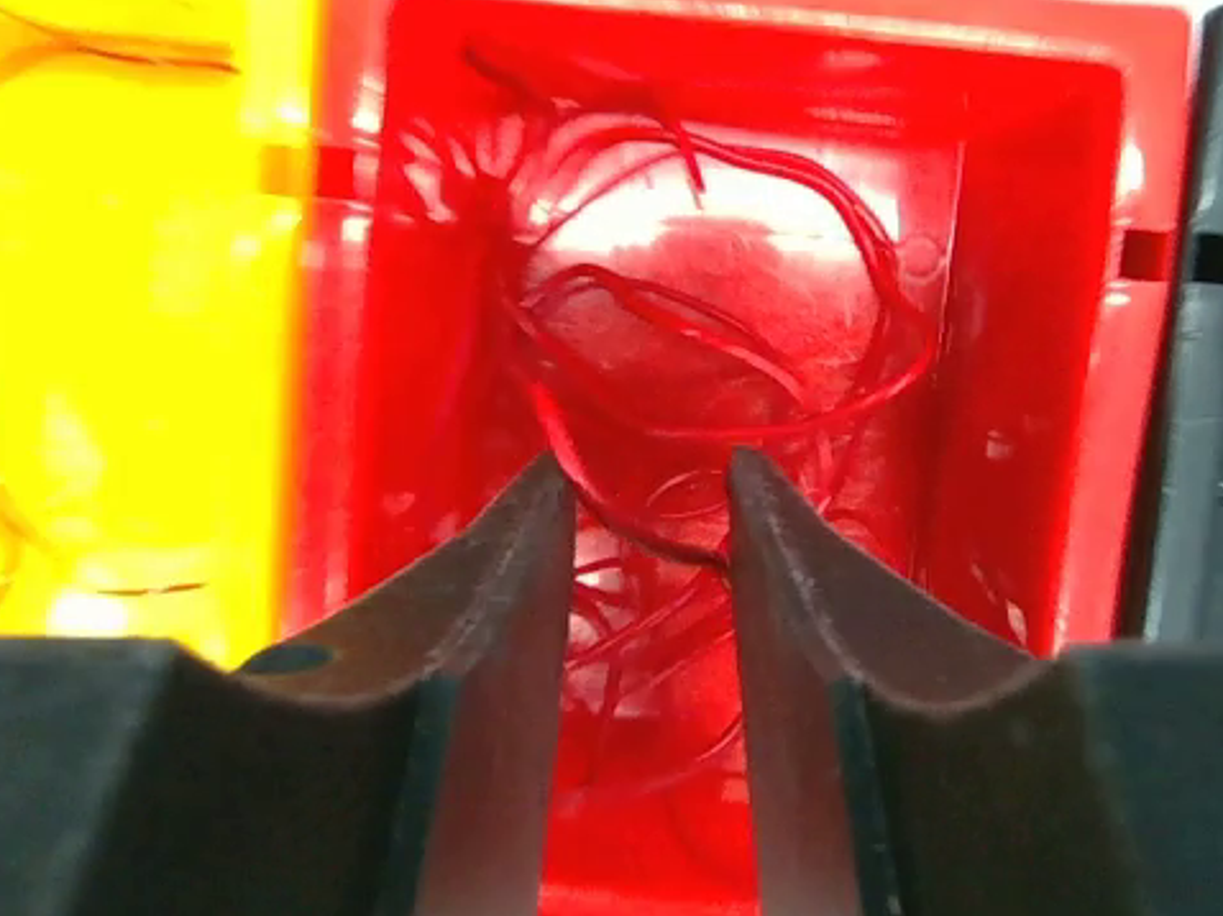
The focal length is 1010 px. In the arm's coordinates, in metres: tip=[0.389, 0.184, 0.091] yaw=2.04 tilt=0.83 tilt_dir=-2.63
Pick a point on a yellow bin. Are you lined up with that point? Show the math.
Yellow bin: at (78, 88)
Going straight down, the gripper lands at: (673, 417)
Gap right in the image ≈ -0.128 m
Gap up in the image ≈ 0.071 m
Image right, in the arm's axes = (cos(yaw), sin(yaw)) = (cos(2.04), sin(2.04)) = (-0.452, 0.892)
Image up, in the arm's axes = (-sin(yaw), cos(yaw)) = (-0.892, -0.452)
Move = gap right · image right + gap up · image up = -0.128 · (-0.452, 0.892) + 0.071 · (-0.892, -0.452) = (-0.005, -0.146) m
Goal = tip + move = (0.389, 0.184) + (-0.005, -0.146) = (0.384, 0.038) m
Distance to move = √((-0.005)² + (-0.146)²) = 0.146 m
Lined up (within 0.02 m)? 0.146 ≥ 0.02, so no
